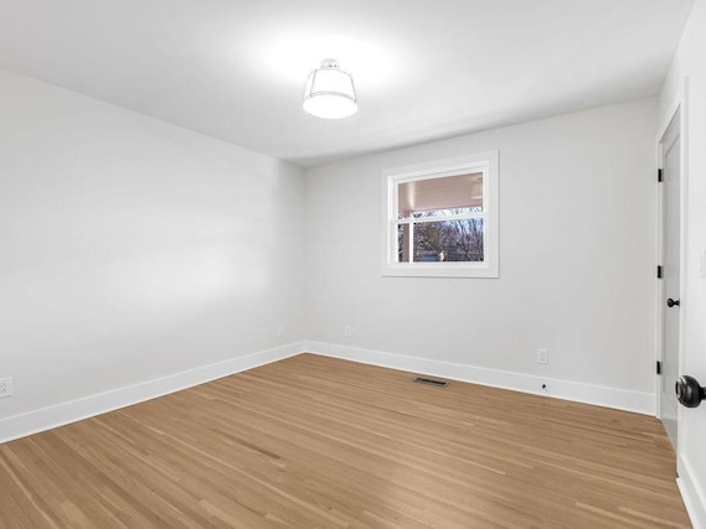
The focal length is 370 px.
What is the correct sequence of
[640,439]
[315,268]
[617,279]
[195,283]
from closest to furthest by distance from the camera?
[640,439]
[617,279]
[195,283]
[315,268]

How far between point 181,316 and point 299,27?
282cm

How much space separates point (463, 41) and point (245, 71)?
1464 mm

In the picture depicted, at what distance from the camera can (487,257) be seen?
3839 millimetres

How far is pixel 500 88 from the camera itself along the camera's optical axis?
2.88 meters

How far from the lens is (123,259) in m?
3.27

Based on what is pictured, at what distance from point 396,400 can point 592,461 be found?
1.51 metres

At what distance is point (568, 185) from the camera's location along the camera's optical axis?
335 centimetres

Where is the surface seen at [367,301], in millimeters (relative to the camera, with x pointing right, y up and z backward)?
(185, -461, -4636)

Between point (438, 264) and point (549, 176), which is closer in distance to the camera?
point (549, 176)

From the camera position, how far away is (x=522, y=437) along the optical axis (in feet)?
8.55

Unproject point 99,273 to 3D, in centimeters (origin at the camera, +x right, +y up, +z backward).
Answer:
(-210, -7, -311)

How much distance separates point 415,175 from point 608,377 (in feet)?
8.91

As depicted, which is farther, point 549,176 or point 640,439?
point 549,176

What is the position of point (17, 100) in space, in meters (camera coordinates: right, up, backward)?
(-2.38, 1.16, -2.66)

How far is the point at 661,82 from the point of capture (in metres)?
2.77

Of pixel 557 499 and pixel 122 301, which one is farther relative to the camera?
pixel 122 301

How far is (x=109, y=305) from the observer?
317cm

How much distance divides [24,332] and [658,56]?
15.5ft

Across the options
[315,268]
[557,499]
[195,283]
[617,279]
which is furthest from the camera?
[315,268]

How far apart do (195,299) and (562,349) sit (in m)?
3.57

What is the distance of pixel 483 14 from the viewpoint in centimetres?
202

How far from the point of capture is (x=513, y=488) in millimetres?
2026
